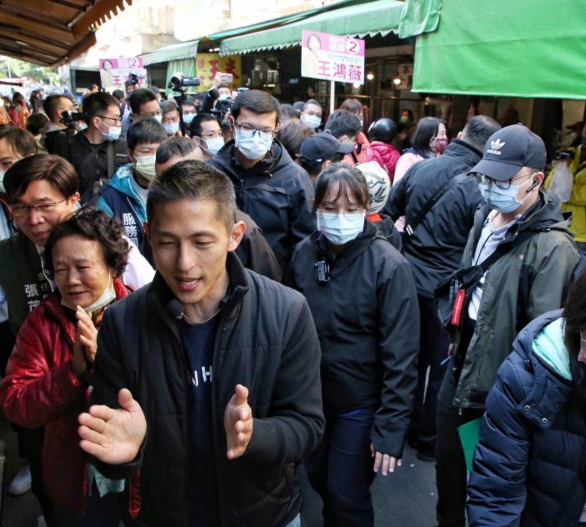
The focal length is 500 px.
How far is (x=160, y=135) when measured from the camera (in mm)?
3482

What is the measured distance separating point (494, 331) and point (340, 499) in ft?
3.46

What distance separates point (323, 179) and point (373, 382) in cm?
102

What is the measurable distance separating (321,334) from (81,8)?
507cm

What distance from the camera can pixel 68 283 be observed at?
1.91 metres

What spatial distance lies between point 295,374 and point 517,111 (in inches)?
284

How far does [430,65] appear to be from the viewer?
476 centimetres

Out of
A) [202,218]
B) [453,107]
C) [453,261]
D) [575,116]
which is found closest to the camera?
[202,218]

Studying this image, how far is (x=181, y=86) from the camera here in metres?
7.57

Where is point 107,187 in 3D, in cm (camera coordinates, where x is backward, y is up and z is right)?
(-326, 49, -120)

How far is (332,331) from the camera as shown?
2.37 metres

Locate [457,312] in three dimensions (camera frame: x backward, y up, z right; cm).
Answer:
(-251, -25, 82)

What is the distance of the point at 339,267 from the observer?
2.40 m

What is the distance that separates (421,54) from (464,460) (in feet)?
12.5

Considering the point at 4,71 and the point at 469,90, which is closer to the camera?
the point at 469,90

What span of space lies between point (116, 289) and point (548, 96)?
3.21 m

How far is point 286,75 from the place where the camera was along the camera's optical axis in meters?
14.9

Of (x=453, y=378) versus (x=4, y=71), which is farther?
(x=4, y=71)

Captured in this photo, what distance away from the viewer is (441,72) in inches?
182

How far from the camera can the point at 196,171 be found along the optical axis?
1.54 meters

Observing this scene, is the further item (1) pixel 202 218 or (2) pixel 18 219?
(2) pixel 18 219

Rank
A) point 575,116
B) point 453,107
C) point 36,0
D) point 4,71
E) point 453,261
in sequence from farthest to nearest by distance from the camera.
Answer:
point 4,71 > point 453,107 > point 575,116 > point 36,0 > point 453,261

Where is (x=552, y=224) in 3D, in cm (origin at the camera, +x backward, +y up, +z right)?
(-221, 17, 114)
